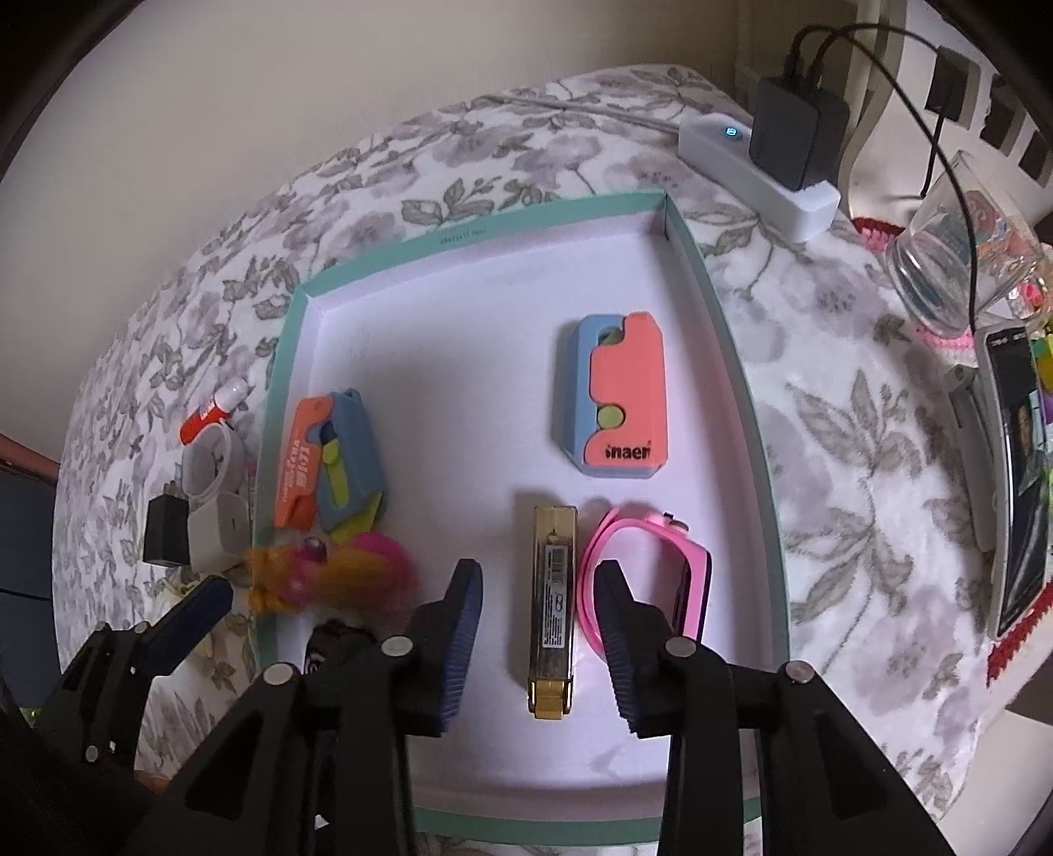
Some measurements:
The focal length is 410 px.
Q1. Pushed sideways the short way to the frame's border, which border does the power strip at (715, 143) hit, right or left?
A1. right

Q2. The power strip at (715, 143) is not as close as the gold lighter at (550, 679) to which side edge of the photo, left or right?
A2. left

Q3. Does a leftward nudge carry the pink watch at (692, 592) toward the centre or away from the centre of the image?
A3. toward the centre

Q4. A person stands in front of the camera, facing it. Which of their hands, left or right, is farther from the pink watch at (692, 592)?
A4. right

